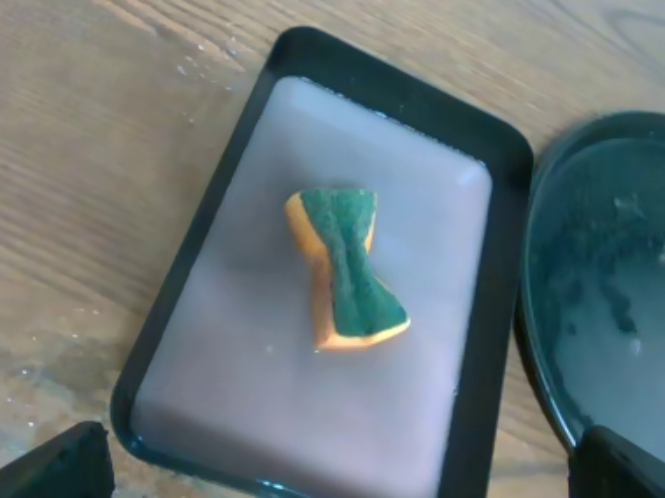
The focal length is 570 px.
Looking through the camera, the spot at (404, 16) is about 44.5 cm away.
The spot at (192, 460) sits 27.7 cm from the camera.
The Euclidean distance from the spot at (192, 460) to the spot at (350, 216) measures 15.1 cm.
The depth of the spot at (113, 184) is 31.9 cm.
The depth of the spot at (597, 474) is 8.6 cm.
